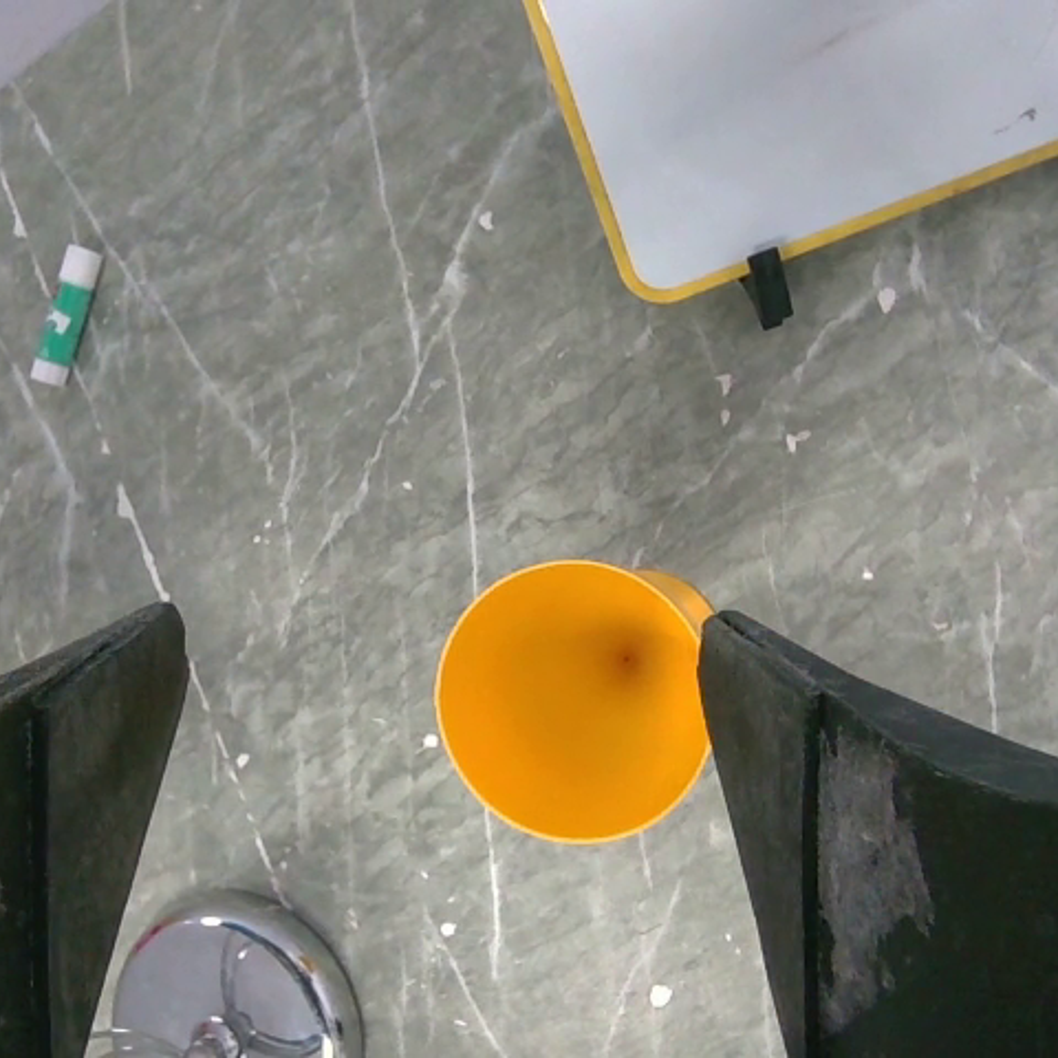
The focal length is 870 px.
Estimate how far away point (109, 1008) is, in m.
0.494
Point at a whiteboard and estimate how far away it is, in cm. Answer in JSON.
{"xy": [739, 126], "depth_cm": 34.6}
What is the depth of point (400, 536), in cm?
45.0
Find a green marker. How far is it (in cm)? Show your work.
Pixel: (78, 274)
Endpoints: (47, 382), (85, 250)
Size in the image = sqrt((85 - 47)^2 + (382 - 250)^2) = 137 px
Physical size: about 8.0 cm
Distance from the camera = focal length * physical size / size in the image = 870 * 8.0 / 137 = 50.8 cm
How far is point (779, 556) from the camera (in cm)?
39.3
